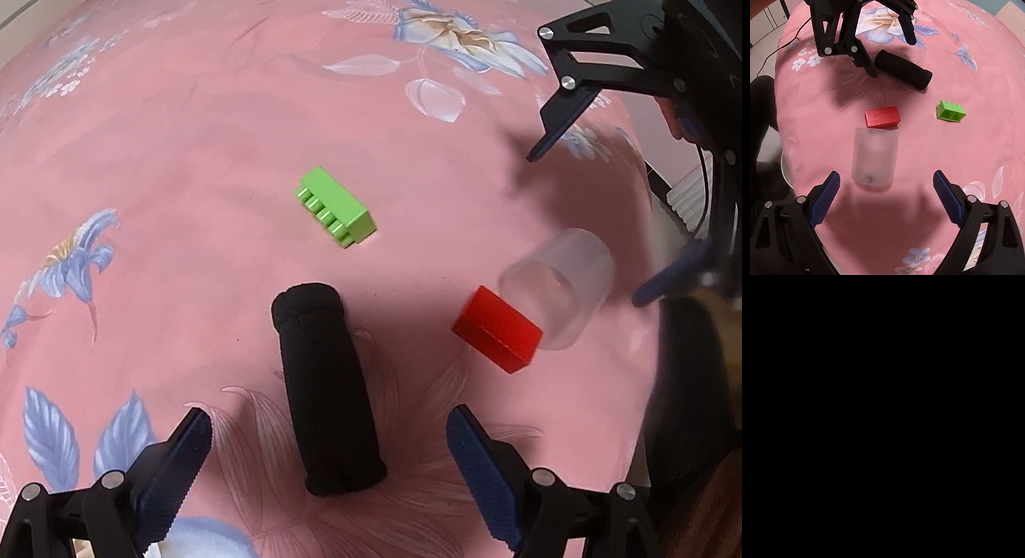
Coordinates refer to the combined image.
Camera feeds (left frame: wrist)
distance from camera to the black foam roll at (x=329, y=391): 12.1 cm
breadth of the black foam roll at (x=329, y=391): 3.1 cm
